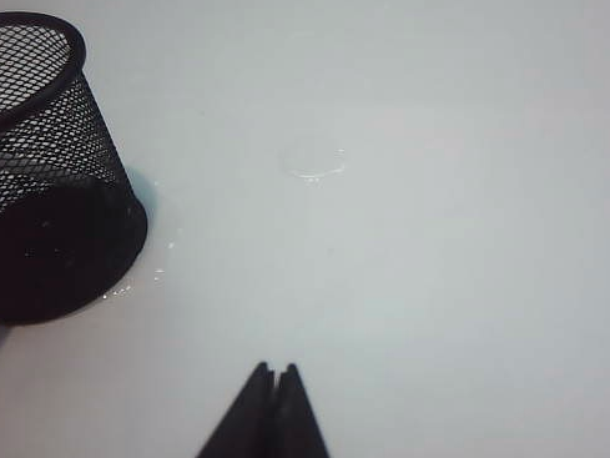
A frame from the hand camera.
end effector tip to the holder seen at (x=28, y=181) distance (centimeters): 15.2
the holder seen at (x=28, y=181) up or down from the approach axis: down
